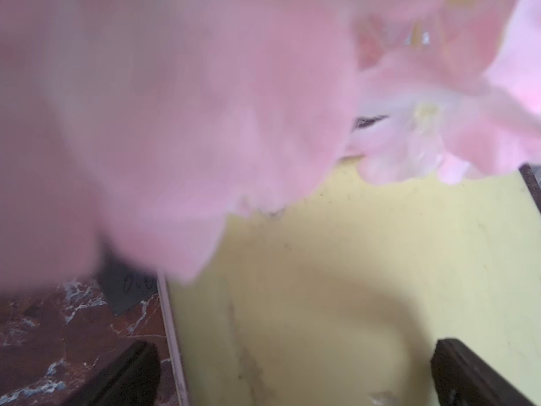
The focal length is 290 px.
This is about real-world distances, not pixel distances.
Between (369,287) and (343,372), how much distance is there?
0.98 inches

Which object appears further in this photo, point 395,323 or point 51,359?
point 51,359

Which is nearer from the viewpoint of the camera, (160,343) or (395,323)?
(395,323)

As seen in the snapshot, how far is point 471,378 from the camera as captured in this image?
7.2 cm

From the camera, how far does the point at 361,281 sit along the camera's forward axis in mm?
94

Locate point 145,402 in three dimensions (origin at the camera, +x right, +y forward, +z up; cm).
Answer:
(-3.7, 9.6, -5.7)

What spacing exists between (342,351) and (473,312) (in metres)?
0.060

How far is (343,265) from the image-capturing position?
0.093 meters

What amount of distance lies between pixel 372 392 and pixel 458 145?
67 mm

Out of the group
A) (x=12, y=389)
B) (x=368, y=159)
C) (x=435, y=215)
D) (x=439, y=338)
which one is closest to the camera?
(x=368, y=159)

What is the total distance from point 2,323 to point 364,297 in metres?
0.290

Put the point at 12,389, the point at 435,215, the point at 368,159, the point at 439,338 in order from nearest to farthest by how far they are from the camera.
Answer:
the point at 368,159, the point at 439,338, the point at 435,215, the point at 12,389

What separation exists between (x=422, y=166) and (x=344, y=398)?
2.44 inches

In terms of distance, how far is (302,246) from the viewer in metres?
0.091

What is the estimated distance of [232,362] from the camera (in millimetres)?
79

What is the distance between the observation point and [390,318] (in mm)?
93

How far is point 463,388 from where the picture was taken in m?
0.076

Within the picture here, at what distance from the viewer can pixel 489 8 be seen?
0.043 m

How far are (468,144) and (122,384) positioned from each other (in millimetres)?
101

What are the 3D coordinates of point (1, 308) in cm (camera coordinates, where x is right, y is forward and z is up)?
(-20.9, 25.3, -7.7)

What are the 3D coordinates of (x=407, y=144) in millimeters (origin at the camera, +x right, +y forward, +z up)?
(30, 62, 12)

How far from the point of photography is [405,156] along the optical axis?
0.064m

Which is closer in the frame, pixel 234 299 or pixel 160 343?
pixel 234 299
